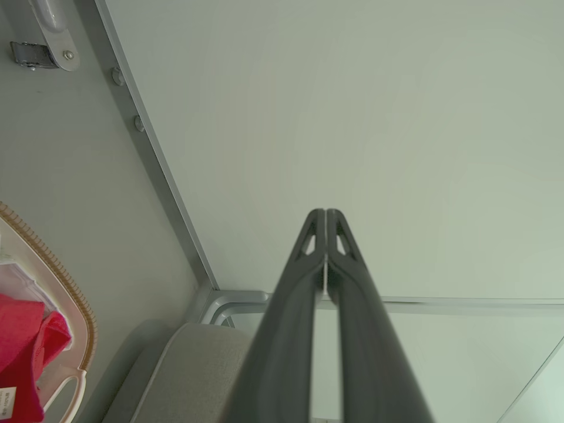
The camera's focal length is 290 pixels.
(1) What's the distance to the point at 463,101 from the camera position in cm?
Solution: 45.0
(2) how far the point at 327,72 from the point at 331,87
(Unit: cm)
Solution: 2.6
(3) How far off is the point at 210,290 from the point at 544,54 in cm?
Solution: 96.4
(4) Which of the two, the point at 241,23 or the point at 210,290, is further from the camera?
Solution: point at 210,290
